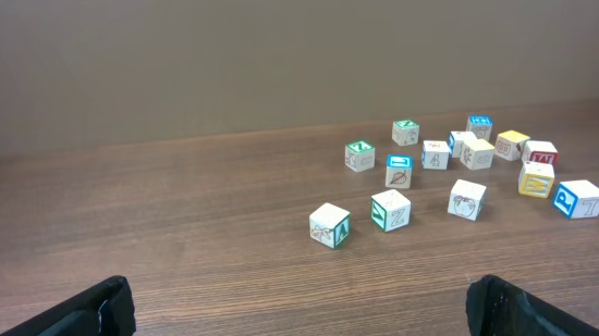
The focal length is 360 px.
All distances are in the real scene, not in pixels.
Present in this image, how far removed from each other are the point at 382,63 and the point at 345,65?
2.50 inches

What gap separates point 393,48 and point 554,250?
0.387 meters

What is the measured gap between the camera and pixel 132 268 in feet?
1.139

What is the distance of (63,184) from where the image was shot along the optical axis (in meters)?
0.510

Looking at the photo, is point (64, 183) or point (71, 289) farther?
point (64, 183)

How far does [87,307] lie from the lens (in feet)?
0.253

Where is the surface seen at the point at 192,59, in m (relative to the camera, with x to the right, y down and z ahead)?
(-0.170, -0.173, 0.566)

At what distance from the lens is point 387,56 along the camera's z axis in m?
0.590

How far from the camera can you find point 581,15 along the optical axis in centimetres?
58.2

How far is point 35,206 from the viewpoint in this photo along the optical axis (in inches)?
18.23

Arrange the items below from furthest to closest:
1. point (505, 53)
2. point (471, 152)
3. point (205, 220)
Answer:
point (505, 53) → point (471, 152) → point (205, 220)

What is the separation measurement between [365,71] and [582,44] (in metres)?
0.390

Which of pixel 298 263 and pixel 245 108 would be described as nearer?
pixel 298 263

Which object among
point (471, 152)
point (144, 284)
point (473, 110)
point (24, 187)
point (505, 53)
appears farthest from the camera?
point (473, 110)

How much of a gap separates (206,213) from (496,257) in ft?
1.022

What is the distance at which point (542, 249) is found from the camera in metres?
0.332

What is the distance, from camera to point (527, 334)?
0.073 m

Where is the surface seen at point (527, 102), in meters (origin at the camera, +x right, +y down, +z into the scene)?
(0.432, -0.124, 0.655)

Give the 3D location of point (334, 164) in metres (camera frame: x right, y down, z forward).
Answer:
(0.051, -0.005, 0.505)

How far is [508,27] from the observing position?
0.582 metres

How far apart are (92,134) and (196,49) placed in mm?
239

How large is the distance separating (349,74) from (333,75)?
2.6 centimetres

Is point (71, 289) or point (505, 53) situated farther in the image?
point (505, 53)
